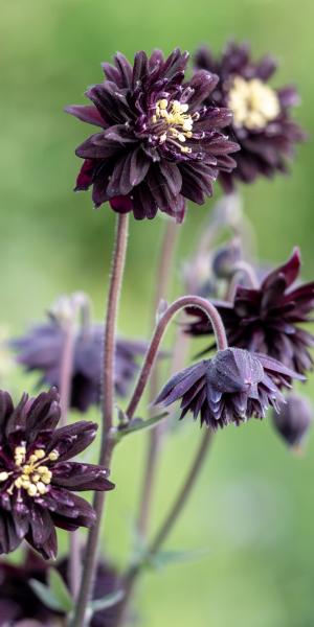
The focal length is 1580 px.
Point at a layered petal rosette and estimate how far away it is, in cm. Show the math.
Position in the image: (152, 137)
Opposite edges: (141, 218), (160, 51)
Span in the image = √((160 - 141)² + (218 - 51)²) = 168 px
True span ≈ 4.2 cm
Depth = focal length × true span / span in the image = 1580 × 4.2 / 168 = 39.5 cm
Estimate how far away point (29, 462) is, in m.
0.38
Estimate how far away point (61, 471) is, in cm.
38.2
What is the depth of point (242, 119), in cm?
49.2
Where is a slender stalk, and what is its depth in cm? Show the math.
Position in the image: (107, 415)
Opposite edges: (82, 625), (122, 214)
Span in the image = √((122 - 82)² + (625 - 214)²) = 413 px
True span ≈ 10.7 cm
Depth = focal length × true span / span in the image = 1580 × 10.7 / 413 = 40.9 cm
